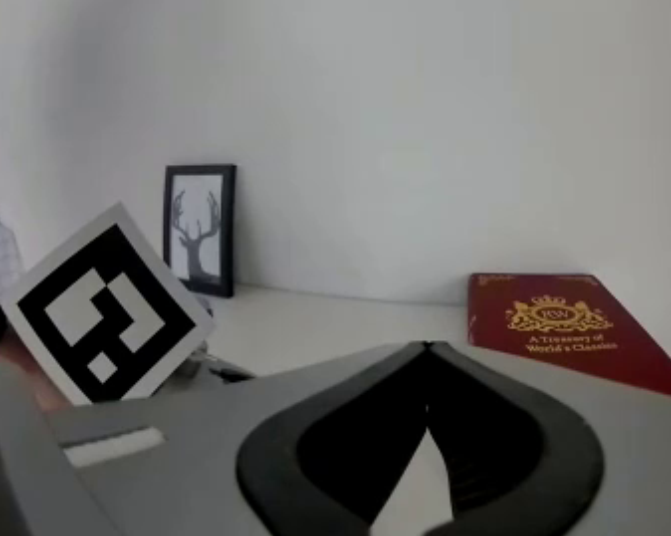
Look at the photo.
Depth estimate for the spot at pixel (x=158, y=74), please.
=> The spot at pixel (x=158, y=74) has a depth from the camera of 47.3 centimetres.
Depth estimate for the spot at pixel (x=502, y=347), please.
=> The spot at pixel (x=502, y=347) has a depth from the camera of 23.5 centimetres.
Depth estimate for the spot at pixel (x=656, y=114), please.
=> The spot at pixel (x=656, y=114) has a depth from the camera of 20.4 centimetres.
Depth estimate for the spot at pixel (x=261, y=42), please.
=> The spot at pixel (x=261, y=42) has a depth from the camera of 37.9 centimetres.
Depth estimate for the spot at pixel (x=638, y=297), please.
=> The spot at pixel (x=638, y=297) has a depth from the camera of 29.5 centimetres.
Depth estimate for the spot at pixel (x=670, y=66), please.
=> The spot at pixel (x=670, y=66) has a depth from the camera of 16.9 centimetres.
